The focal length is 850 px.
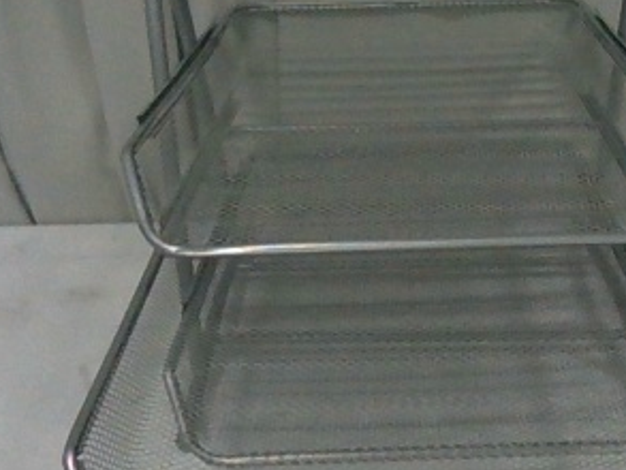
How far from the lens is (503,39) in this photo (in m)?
0.636

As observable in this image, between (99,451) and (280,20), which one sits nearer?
(99,451)

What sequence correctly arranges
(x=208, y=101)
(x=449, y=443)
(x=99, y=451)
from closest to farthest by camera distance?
(x=99, y=451) < (x=449, y=443) < (x=208, y=101)

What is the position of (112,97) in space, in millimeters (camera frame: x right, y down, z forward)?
(-153, -105, 677)

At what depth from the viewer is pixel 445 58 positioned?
25.61 inches

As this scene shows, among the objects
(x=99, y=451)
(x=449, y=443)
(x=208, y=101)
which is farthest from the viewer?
(x=208, y=101)

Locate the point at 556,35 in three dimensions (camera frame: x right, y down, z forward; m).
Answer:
(0.182, -0.149, 0.630)

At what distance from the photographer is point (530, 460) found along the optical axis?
1.503 ft

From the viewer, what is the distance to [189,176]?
0.486 metres

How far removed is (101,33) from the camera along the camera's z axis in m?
0.651

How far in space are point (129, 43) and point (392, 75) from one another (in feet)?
0.647

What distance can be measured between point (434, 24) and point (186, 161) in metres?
0.245

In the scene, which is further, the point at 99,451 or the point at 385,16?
the point at 385,16

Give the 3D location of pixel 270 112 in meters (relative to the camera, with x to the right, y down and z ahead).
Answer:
(-0.032, -0.096, 0.682)

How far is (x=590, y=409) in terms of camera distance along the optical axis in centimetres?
49.2

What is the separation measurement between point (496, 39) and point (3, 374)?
420mm

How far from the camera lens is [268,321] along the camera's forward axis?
0.592 m

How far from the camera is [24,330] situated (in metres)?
0.610

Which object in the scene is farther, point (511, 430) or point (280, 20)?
point (280, 20)

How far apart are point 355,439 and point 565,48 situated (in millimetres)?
340

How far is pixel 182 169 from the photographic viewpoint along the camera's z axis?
0.479 metres

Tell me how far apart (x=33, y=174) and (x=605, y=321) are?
1.541ft

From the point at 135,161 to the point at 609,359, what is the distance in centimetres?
32.1
